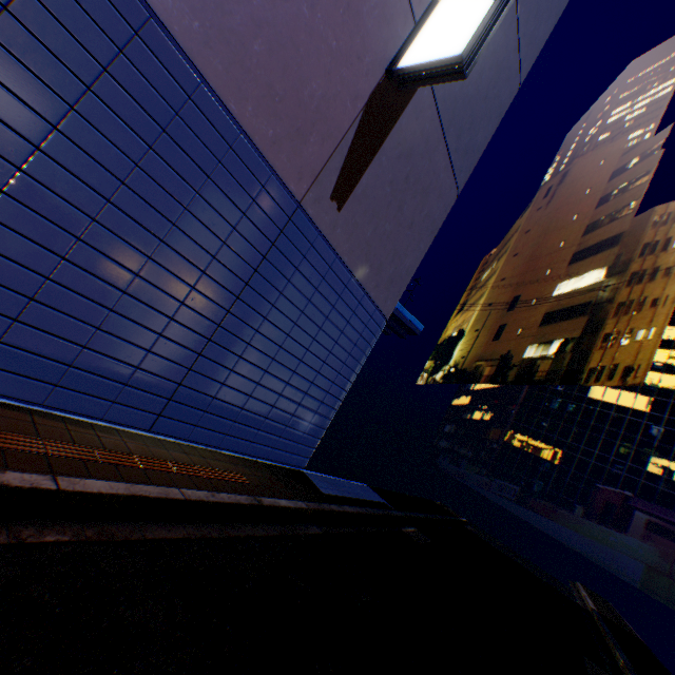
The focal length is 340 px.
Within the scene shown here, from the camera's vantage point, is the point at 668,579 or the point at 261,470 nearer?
the point at 261,470

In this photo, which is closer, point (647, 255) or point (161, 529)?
point (161, 529)

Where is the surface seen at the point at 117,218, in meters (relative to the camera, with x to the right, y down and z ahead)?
(-2.66, -1.44, 4.09)

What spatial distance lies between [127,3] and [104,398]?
15.0 feet

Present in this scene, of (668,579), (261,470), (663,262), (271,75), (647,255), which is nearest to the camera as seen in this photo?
(271,75)

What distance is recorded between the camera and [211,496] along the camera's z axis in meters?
4.43

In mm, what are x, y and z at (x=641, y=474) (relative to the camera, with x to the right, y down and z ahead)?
(70716, 31743, 78438)

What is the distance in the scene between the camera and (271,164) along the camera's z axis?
211 inches

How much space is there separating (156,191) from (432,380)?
44.7 metres

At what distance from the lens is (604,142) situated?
37.1 meters

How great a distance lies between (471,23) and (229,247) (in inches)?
218

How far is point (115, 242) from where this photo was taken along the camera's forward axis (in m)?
4.15

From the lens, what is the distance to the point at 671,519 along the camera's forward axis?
7156 cm

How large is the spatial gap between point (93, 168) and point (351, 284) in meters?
5.04

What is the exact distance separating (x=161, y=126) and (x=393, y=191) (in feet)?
16.8

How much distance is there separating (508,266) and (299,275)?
4368cm

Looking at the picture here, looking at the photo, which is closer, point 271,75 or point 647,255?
point 271,75

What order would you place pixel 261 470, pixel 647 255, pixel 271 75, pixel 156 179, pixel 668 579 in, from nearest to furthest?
1. pixel 156 179
2. pixel 271 75
3. pixel 261 470
4. pixel 647 255
5. pixel 668 579

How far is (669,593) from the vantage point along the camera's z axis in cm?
6669

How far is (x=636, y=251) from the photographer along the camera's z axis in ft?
76.0

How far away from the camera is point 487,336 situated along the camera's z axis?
3734 cm

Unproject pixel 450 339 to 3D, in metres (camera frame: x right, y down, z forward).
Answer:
(16.16, 0.23, 48.09)

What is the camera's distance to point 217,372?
5.82 m
